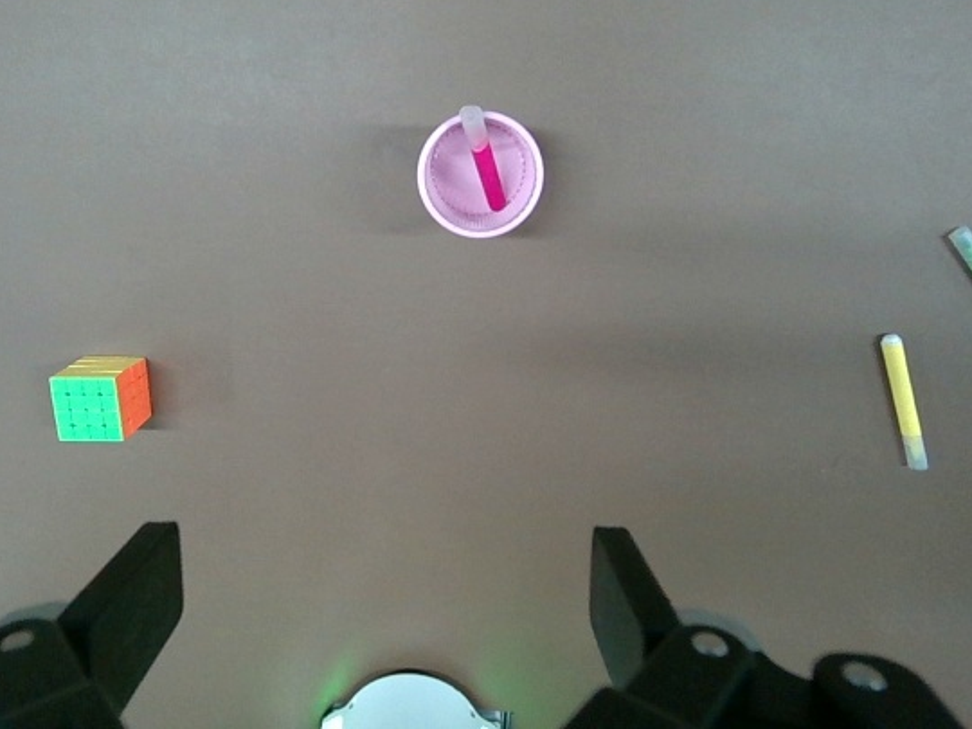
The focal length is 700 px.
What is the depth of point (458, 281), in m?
0.613
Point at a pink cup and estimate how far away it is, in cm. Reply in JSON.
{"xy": [450, 188], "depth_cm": 59.1}
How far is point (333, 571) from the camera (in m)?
0.687
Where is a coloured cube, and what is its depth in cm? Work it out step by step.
Pixel: (103, 404)
Edges: (100, 357), (100, 441)
Size in pixels = 441 - 357 = 84 px
Real size: about 7.6 cm
Depth = focal length * real size / size in pixels = 700 * 7.6 / 84 = 63.3 cm
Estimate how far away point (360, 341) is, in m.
0.631
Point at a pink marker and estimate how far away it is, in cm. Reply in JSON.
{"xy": [474, 126], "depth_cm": 48.5}
